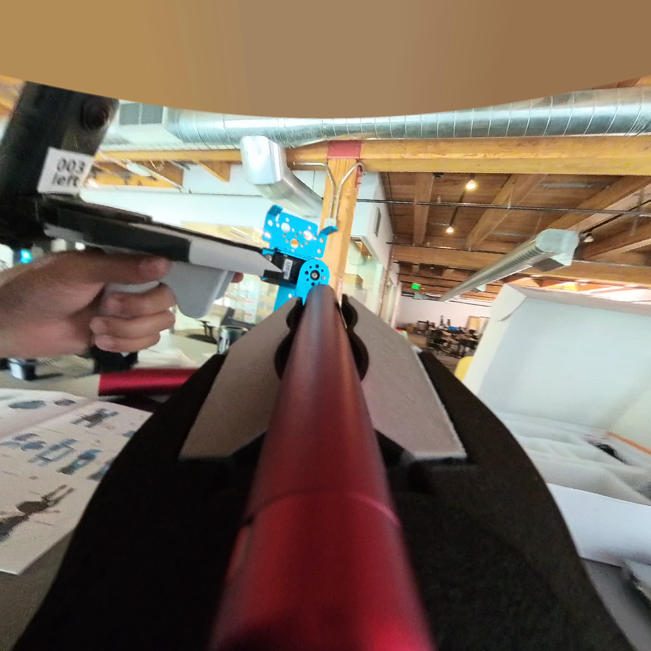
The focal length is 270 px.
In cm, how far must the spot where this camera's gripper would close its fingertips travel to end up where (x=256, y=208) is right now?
514.0

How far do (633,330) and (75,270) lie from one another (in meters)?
0.76

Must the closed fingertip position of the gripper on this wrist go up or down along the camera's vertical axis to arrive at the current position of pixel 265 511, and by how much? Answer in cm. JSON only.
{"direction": "down", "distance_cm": 5.0}

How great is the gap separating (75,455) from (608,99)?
10.063 feet

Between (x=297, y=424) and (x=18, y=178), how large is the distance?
0.24 m

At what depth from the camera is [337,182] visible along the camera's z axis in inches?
108.75

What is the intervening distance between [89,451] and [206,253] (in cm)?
40.0

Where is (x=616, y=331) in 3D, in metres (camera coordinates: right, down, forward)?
(0.514, 0.011, 0.483)

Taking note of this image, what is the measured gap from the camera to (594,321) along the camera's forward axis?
47.9 centimetres

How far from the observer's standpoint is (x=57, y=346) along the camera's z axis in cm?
20.4

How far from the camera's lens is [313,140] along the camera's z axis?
2.52 meters

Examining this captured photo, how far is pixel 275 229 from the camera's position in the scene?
235 mm

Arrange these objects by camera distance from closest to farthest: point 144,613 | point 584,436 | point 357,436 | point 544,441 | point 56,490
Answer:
point 144,613 < point 357,436 < point 56,490 < point 544,441 < point 584,436

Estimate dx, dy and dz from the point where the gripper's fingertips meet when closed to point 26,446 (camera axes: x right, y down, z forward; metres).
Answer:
(-0.410, 0.182, 0.224)

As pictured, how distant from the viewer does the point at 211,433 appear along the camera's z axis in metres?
0.07

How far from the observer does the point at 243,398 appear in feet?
0.25

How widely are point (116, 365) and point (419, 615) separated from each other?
0.26m

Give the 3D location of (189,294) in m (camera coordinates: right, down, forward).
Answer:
(-0.099, -0.023, 0.198)

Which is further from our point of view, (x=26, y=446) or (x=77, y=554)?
(x=26, y=446)

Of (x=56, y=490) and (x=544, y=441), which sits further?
(x=544, y=441)

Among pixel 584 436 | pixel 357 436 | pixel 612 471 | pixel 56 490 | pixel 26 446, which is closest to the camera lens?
pixel 357 436

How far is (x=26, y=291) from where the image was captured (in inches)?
6.98

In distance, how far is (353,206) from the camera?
2.90 metres

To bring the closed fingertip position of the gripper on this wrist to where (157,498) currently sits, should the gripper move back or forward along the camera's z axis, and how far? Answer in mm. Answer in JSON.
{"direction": "back", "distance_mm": 97}

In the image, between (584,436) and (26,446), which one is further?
(584,436)

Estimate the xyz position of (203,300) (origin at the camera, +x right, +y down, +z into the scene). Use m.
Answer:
(-0.089, -0.018, 0.200)

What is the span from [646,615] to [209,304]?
526 millimetres
